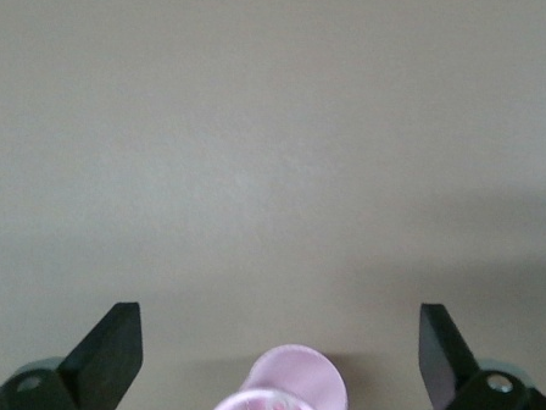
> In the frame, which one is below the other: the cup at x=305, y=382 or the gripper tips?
the cup at x=305, y=382
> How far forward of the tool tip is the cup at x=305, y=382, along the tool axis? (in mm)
155 mm
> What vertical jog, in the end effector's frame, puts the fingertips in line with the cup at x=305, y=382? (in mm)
down: 112 mm
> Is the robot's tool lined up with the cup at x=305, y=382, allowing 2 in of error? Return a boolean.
false
